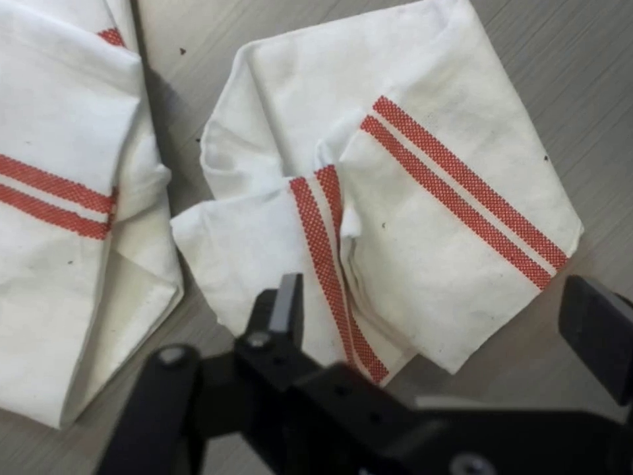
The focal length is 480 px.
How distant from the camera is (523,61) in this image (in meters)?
0.258

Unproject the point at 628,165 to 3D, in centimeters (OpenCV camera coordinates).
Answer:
(18.1, -4.2, 27.2)

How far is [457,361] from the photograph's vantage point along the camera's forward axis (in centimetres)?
26.3

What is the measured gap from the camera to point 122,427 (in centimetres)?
8.8

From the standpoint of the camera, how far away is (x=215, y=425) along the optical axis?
0.113 meters

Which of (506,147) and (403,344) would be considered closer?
(506,147)

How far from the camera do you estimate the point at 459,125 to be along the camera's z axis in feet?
0.789

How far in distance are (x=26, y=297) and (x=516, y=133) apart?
26.7cm

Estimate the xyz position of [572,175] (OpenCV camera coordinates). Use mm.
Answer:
(148, -36, 273)

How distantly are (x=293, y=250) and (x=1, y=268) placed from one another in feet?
0.499

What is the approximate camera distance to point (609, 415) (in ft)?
1.007

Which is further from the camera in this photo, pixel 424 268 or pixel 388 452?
pixel 424 268

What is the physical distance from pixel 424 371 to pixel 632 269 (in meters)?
0.141

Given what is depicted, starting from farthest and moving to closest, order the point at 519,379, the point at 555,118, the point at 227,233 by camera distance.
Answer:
the point at 519,379 → the point at 555,118 → the point at 227,233

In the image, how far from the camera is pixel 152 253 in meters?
0.261

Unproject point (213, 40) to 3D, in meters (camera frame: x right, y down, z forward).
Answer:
(-0.052, -0.101, 0.250)

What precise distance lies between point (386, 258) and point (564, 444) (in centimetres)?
16.6

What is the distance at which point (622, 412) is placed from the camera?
12.07 inches

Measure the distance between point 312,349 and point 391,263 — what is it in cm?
6.0

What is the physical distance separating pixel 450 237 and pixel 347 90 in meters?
0.093

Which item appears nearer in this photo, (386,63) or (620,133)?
(386,63)

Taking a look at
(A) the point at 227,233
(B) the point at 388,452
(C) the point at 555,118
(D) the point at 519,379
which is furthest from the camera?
(D) the point at 519,379

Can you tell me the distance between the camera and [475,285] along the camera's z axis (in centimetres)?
25.3
